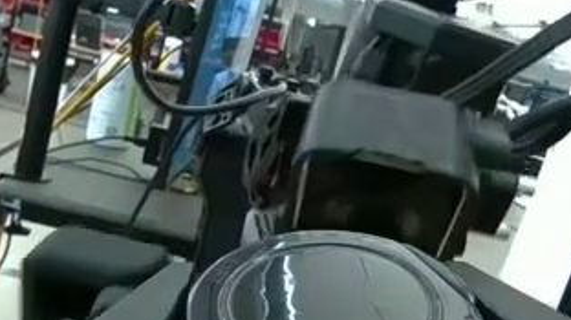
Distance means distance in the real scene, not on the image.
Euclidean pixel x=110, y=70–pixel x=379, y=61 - 103 centimetres
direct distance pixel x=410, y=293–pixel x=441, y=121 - 9 centimetres
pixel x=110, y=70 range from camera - 117 centimetres
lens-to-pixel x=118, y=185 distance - 114 centimetres
